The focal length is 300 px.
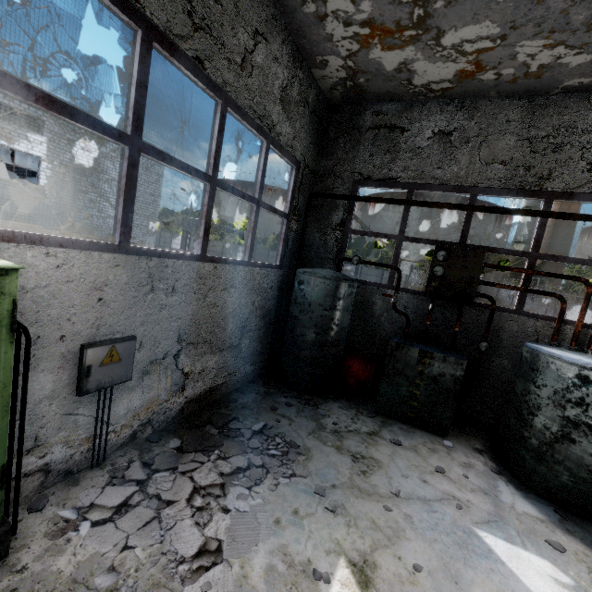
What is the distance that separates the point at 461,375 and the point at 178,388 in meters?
5.09

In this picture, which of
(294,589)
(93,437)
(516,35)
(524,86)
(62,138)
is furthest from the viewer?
(62,138)

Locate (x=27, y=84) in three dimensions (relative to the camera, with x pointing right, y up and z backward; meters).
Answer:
(-2.17, 1.71, -2.39)

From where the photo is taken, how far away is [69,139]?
74.1 feet

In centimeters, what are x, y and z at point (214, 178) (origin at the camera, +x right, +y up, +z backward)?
(-124, 177, -449)

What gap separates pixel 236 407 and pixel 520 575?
14.3 feet

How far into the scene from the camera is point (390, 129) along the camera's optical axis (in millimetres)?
6926

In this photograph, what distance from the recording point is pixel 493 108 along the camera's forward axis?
6.10 metres

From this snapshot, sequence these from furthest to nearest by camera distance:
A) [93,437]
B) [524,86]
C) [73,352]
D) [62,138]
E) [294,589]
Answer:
[62,138] > [524,86] > [93,437] > [73,352] > [294,589]

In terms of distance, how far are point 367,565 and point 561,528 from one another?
10.0ft

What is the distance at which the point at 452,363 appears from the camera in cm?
567

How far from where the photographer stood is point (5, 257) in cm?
247

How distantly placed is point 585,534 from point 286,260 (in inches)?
260

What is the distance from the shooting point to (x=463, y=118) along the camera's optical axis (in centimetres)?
632

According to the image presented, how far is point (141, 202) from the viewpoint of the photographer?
28922 millimetres

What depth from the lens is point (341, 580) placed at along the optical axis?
2.81 m

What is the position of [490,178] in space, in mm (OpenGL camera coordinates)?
(4055, 2437, -6164)

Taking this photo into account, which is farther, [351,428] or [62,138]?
[62,138]

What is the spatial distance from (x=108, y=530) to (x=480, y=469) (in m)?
5.41

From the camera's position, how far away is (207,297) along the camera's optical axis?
487 centimetres

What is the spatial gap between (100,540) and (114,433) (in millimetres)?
1266

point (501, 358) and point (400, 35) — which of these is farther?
point (501, 358)

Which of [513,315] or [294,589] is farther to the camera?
[513,315]
